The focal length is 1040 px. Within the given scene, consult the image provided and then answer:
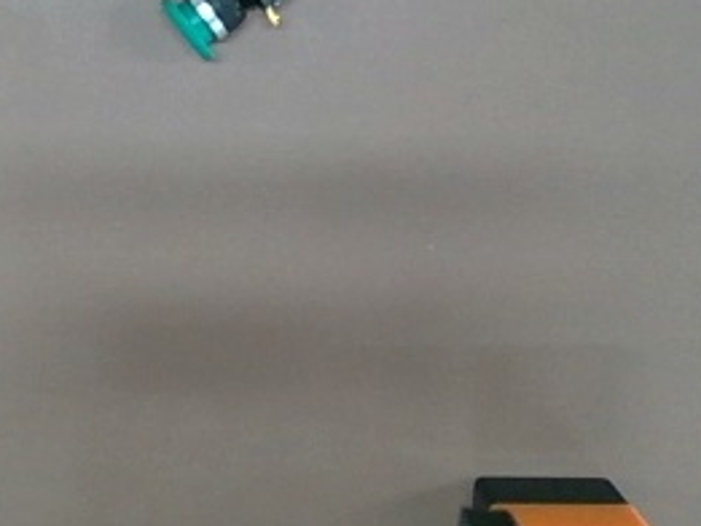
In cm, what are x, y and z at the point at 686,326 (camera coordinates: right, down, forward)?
(17.7, 3.2, 58.5)

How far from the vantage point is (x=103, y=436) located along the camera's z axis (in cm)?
56.3

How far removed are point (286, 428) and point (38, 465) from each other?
13.6cm

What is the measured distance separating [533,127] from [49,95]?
0.818 ft

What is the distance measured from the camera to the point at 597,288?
0.573 meters

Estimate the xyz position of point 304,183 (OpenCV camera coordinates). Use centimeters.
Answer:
(-2.4, -4.2, 54.0)

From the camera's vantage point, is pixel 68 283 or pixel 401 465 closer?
pixel 68 283

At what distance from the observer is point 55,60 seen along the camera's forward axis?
508mm

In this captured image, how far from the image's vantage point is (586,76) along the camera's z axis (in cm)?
54.3

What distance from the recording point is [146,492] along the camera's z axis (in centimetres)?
57.4

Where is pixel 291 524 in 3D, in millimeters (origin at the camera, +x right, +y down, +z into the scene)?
(-34, 142, 588)

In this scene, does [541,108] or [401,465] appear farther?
[401,465]

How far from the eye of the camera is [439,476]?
59.1 cm

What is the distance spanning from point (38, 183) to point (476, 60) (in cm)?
23.4

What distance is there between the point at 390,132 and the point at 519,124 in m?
0.067

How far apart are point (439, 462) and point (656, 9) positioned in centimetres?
26.6

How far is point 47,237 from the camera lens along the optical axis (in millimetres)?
532

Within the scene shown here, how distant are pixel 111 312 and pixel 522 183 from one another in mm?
226

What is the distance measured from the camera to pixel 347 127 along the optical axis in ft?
1.756

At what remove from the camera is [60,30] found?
50.5cm
